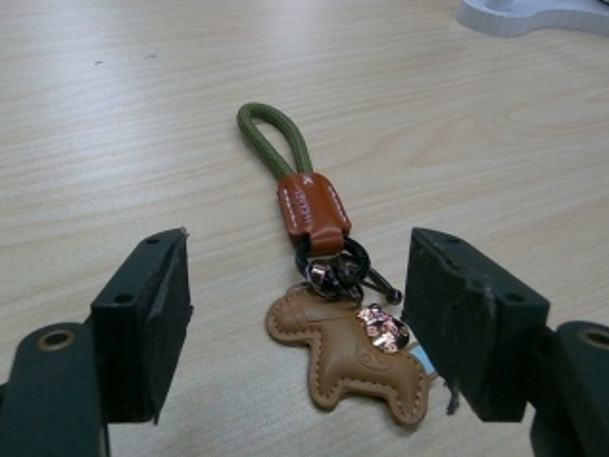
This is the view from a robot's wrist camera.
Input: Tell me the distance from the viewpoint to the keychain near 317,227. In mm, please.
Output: The camera is 159 mm from the keychain near 317,227.
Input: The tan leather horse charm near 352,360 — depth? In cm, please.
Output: Its depth is about 13.0 cm.
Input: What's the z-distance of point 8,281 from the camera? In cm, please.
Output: 13.6 cm.
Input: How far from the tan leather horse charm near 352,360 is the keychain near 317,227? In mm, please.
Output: Roughly 51 mm in a straight line.
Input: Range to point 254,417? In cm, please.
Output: It's roughly 12.0 cm from the lens.
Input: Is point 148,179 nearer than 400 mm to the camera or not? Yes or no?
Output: Yes.
